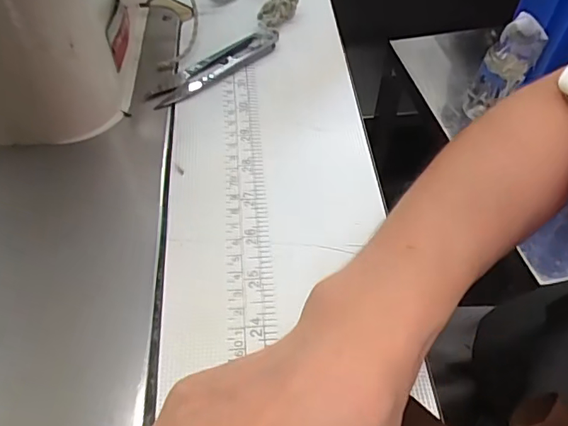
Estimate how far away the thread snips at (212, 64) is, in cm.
34.1
